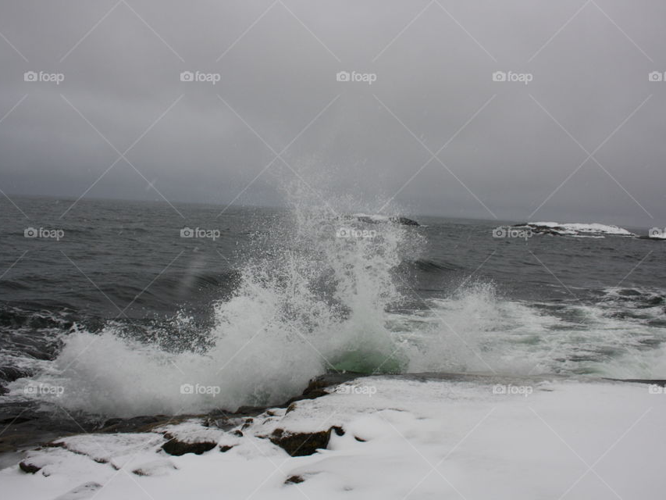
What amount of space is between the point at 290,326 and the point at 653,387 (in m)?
6.01

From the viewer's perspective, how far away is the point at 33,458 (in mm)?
4686

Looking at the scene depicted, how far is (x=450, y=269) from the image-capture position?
78.8 feet

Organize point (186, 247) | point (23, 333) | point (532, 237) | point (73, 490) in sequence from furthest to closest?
1. point (532, 237)
2. point (186, 247)
3. point (23, 333)
4. point (73, 490)

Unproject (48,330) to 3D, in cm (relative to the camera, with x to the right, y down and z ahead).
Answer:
(-724, 204, 1120)

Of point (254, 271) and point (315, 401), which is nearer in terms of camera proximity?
point (315, 401)

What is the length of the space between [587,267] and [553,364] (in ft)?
78.9

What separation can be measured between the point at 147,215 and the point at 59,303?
57844 mm

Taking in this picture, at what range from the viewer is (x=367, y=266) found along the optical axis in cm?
1141

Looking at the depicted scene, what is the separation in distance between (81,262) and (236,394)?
16.3 m

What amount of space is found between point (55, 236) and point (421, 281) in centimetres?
2383

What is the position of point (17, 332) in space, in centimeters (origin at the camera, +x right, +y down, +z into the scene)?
(-774, 202, 1081)

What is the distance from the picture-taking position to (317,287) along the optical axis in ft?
52.1

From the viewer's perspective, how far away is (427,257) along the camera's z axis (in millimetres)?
27858

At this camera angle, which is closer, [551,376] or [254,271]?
[551,376]

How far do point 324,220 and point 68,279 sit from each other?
36.1 feet

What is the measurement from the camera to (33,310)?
12.5 meters

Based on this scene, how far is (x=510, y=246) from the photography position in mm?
46769

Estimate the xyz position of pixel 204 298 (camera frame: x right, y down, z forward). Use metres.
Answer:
(-4.61, 1.73, 15.71)

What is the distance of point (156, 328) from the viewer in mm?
11898

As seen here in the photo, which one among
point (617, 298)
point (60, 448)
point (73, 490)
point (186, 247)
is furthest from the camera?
point (186, 247)

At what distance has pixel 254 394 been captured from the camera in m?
7.32

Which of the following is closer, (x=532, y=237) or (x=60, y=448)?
(x=60, y=448)
